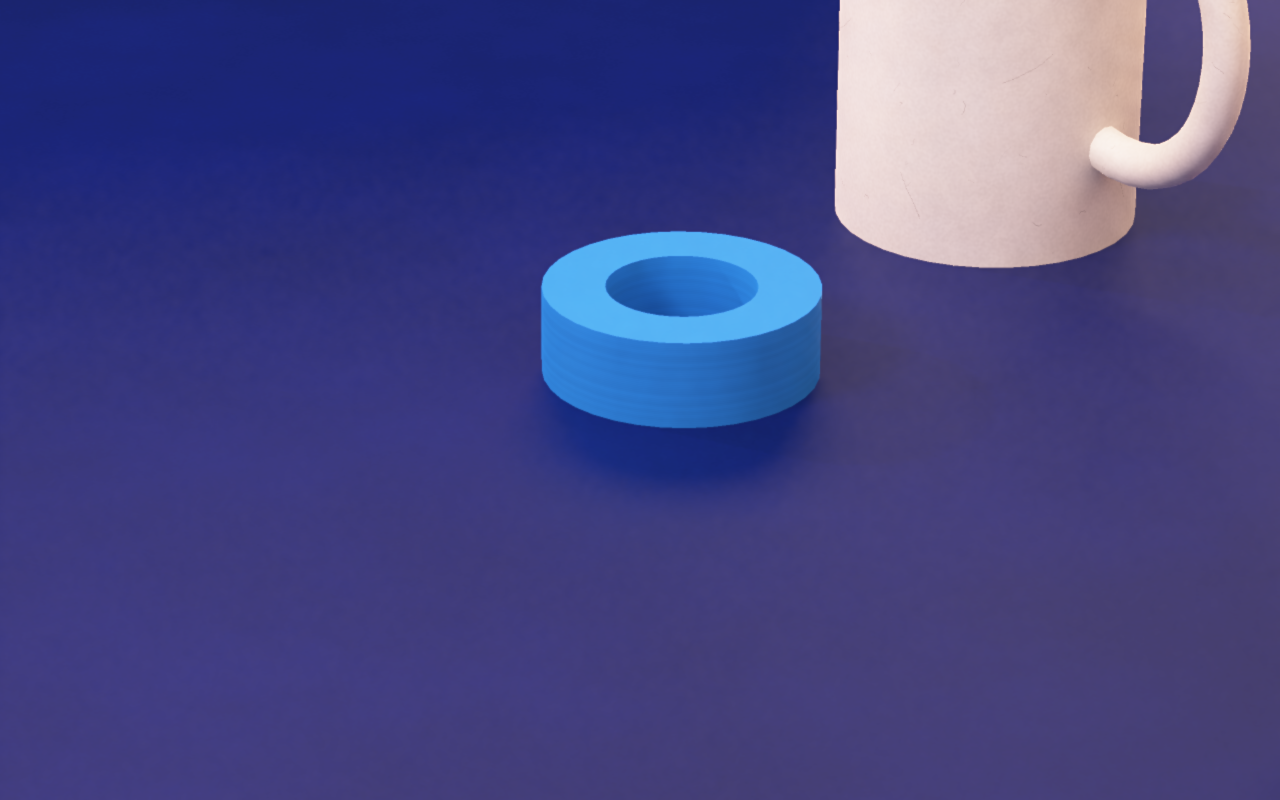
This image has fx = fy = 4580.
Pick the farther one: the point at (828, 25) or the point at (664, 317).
The point at (828, 25).
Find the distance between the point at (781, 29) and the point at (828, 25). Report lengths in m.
~0.012 metres.
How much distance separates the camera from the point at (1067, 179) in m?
~1.007 metres.
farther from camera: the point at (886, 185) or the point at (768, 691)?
The point at (886, 185).
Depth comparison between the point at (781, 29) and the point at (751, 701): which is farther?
The point at (781, 29).
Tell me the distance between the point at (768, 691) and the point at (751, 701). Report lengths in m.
~0.005 metres.
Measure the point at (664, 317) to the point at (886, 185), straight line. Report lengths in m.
~0.095 metres.
